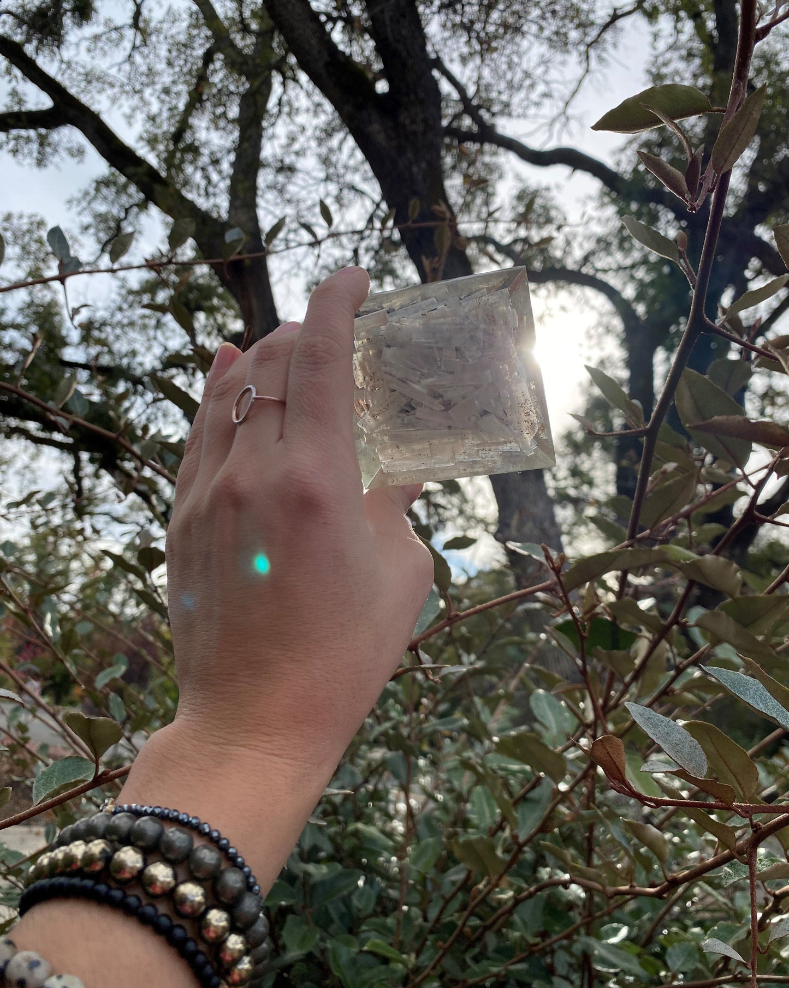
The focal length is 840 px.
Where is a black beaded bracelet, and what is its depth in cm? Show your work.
Pixel: (198, 829)
Edges: (120, 803), (259, 886)
Size in the image = sqrt((259 - 120)^2 + (886 - 803)^2) = 162 px
Physical size ≈ 5.8 cm
Depth = focal length * physical size / size in the image = 840 * 5.8 / 162 = 30.1 cm
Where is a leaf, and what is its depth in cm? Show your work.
Pixel: (658, 99)
Edges: (592, 125), (704, 95)
Size in the image = sqrt((704 - 592)^2 + (125 - 95)^2) = 116 px
Physical size ≈ 4.8 cm
Depth = focal length * physical size / size in the image = 840 * 4.8 / 116 = 34.8 cm
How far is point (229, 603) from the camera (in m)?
0.343
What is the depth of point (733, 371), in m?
0.495
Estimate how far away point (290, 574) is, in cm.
33.9
